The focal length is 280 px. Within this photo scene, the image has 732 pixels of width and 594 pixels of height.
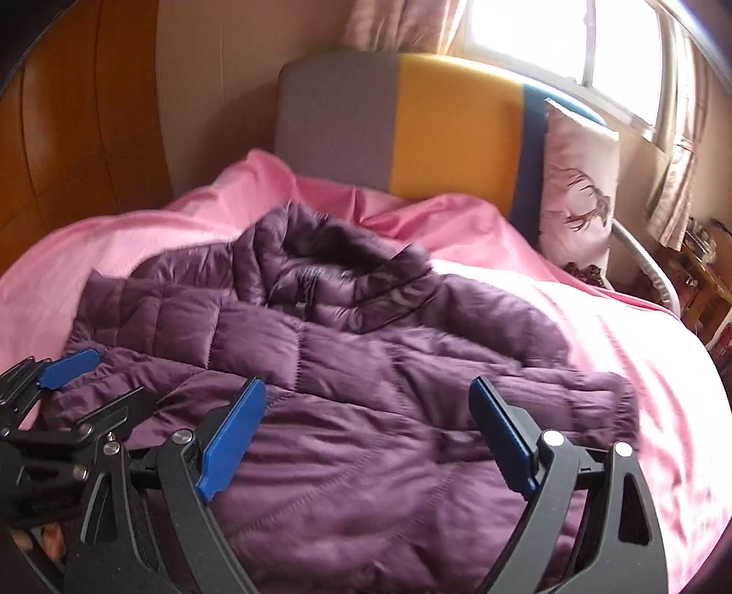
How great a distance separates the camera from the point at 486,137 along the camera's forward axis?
2.113 feet

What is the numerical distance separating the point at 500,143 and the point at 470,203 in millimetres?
223

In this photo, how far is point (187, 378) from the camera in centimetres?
13.1

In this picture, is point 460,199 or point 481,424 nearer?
point 481,424

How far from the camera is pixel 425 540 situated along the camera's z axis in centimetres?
8.6

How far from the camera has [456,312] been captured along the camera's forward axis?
0.201 metres

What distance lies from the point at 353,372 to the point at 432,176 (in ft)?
2.395

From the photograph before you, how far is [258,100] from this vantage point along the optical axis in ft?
2.698

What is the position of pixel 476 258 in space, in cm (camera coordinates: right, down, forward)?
(25.5, -11.3, 61.6)

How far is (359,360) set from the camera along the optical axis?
157mm

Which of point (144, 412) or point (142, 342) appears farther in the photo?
point (142, 342)

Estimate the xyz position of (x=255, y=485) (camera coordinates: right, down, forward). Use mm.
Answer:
(-48, 77, 96)

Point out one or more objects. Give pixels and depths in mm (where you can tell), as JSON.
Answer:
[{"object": "white bed rail", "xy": [645, 265]}, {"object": "deer-print pillow", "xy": [581, 201], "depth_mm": 584}]

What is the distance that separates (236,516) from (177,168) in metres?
1.497

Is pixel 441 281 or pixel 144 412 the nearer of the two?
pixel 144 412

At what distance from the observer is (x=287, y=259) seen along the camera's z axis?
0.236 m

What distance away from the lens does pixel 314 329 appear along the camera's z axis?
0.169 meters

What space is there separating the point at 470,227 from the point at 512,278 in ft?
1.348
